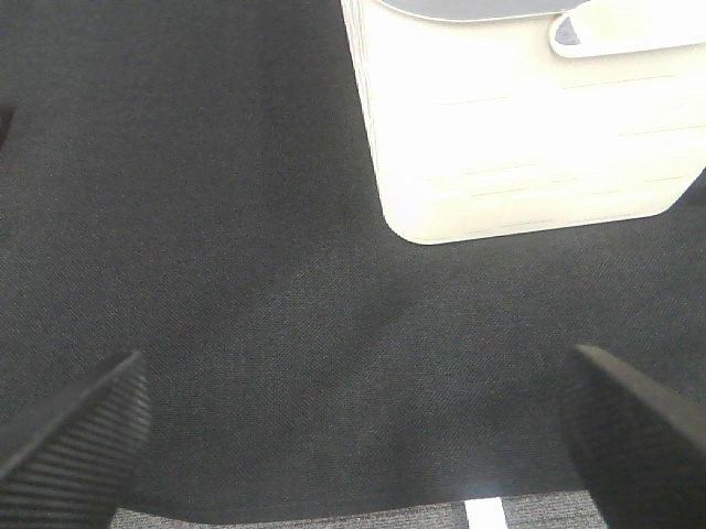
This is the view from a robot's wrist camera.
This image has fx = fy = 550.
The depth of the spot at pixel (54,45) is 0.541 m.
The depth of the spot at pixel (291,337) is 0.364 m.
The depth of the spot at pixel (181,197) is 0.433 m.
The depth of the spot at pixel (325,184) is 0.438 m.
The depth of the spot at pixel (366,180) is 0.439 m.
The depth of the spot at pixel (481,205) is 0.361 m.
